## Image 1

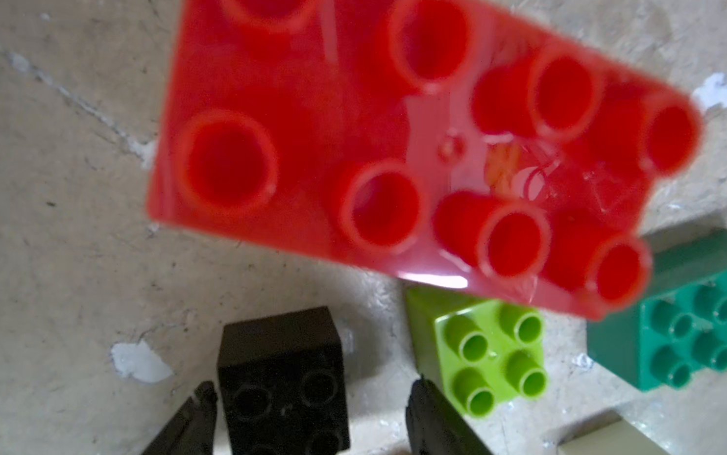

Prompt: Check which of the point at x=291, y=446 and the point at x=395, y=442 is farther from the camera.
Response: I'd go with the point at x=395, y=442.

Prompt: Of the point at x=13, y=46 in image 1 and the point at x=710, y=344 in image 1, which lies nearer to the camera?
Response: The point at x=13, y=46 in image 1 sits closer.

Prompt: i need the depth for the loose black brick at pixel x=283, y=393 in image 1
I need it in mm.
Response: Maybe 82 millimetres.

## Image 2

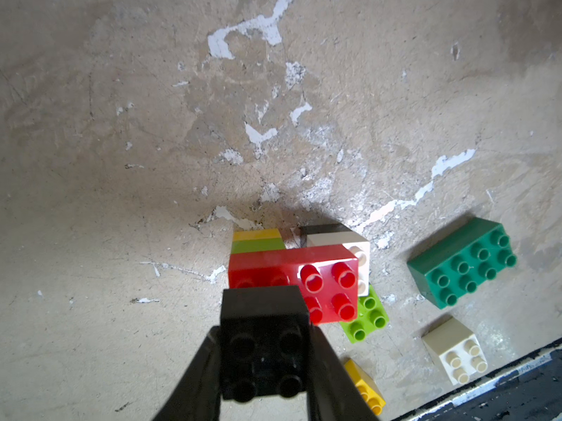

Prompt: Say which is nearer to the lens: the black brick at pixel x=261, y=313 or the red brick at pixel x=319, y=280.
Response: The black brick sits closer.

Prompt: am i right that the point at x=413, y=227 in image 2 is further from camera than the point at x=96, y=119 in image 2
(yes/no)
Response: yes

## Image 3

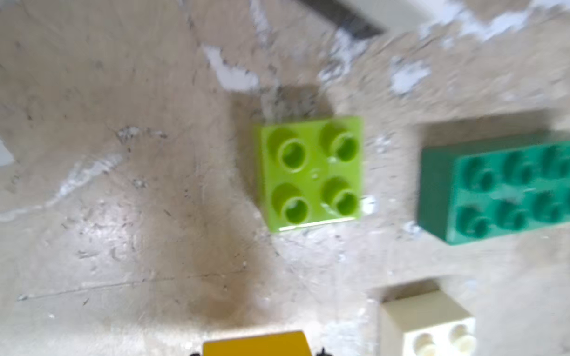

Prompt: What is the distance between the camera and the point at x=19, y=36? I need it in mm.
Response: I'd estimate 86 millimetres.

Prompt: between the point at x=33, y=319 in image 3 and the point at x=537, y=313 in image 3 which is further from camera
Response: That would be the point at x=537, y=313 in image 3.

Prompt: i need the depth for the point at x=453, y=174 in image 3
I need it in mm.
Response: It's roughly 114 millimetres from the lens.

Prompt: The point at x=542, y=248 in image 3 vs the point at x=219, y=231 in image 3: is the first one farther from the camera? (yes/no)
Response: yes

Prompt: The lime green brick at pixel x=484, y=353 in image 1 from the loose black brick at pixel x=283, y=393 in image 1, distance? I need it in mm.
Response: I get 54 millimetres.

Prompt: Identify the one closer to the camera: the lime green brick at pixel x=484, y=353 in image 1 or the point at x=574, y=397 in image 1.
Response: I'd say the lime green brick at pixel x=484, y=353 in image 1.

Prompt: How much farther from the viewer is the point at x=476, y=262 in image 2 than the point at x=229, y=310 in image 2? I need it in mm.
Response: Around 91 millimetres deeper.

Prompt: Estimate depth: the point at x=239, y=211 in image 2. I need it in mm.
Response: Close to 162 millimetres.

